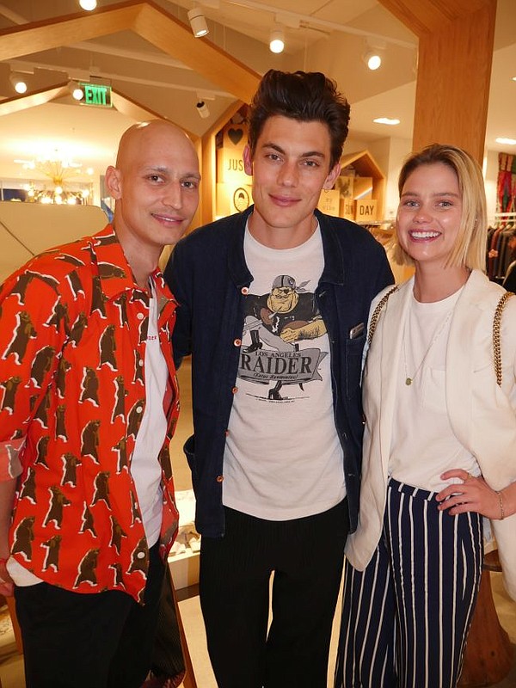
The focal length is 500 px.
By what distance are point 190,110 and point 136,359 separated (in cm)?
870

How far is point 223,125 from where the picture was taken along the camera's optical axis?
8.78 meters

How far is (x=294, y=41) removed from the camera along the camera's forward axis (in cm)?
752

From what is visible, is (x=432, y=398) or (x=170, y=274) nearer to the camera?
(x=432, y=398)

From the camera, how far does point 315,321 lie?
159cm

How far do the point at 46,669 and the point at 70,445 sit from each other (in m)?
0.54

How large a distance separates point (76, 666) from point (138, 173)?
4.05 feet

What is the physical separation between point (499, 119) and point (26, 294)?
7248 millimetres

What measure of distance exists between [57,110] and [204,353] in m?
9.31

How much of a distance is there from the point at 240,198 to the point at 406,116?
3.13 metres

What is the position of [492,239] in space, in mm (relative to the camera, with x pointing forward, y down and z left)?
(6445, -1353, -3035)

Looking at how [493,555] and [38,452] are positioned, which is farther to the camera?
[493,555]

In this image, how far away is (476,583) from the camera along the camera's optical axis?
143cm

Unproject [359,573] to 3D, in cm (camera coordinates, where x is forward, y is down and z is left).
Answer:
(164, 76, -33)

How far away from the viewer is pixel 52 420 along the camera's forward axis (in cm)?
115

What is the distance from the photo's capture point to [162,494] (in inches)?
55.8

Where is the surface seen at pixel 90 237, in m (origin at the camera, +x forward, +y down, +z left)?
(1.27, -0.27, 0.43)

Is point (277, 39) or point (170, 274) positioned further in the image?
point (277, 39)

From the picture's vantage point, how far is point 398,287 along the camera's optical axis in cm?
164

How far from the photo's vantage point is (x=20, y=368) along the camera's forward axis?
1.03 meters

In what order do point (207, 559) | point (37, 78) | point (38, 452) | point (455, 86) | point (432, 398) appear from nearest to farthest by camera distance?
1. point (38, 452)
2. point (432, 398)
3. point (207, 559)
4. point (455, 86)
5. point (37, 78)

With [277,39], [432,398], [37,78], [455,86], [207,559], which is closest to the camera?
[432,398]

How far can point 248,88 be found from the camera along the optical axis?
6750mm
